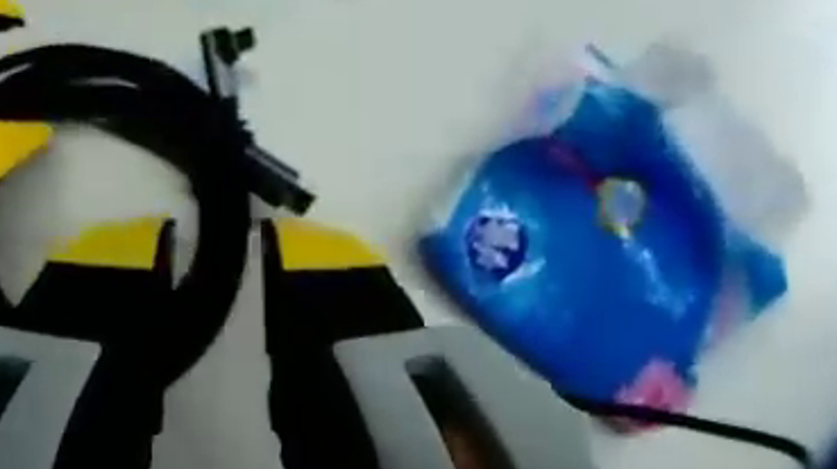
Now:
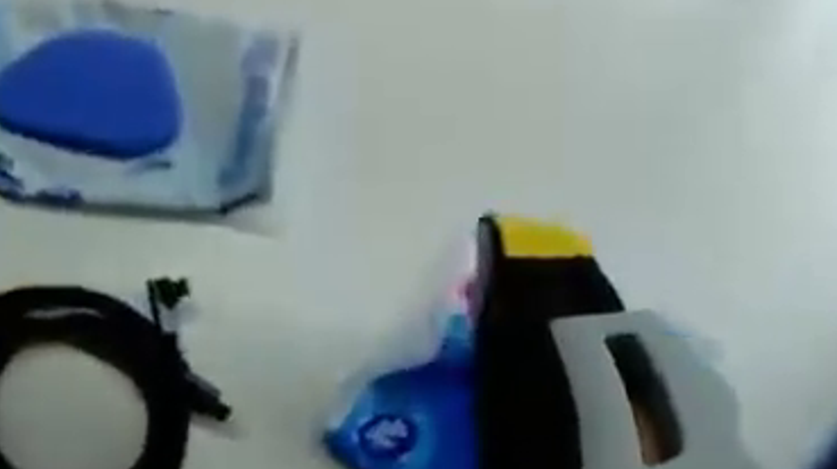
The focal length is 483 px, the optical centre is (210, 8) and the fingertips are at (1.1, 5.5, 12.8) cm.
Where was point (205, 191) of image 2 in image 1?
out of view
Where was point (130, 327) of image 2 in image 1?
[176, 97]
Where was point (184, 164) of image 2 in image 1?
out of view
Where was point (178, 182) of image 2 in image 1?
out of view
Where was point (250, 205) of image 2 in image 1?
out of view
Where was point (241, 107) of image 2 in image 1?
out of view
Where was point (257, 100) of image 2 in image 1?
out of view
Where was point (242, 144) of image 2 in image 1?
out of view
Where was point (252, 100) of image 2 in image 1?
out of view
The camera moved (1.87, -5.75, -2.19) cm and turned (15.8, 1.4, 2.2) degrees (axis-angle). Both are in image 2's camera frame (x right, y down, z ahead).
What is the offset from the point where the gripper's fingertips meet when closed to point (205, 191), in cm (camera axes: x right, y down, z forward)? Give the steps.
Match in image 1: out of view, so can't triangulate
Depth by eye ≈ 19.7 cm
Right of the camera ≈ -0.2 cm
Down from the camera ≈ 7.9 cm
Offset = (right, down, depth) − fingertips = (-0.2, 7.9, 19.7) − (1.1, 5.5, 12.8) = (-1.3, 2.4, 6.9) cm
Between the fingers? no
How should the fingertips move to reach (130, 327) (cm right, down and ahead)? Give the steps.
Match in image 1: (176, 97)
Lens distortion: too large to triangulate
Depth by eye ≈ 15.3 cm
Right of the camera ≈ -3.1 cm
Down from the camera ≈ 12.2 cm
Offset = (right, down, depth) − fingertips = (-3.1, 12.2, 15.3) − (1.1, 5.5, 12.8) = (-4.2, 6.7, 2.5) cm
Between the fingers? no
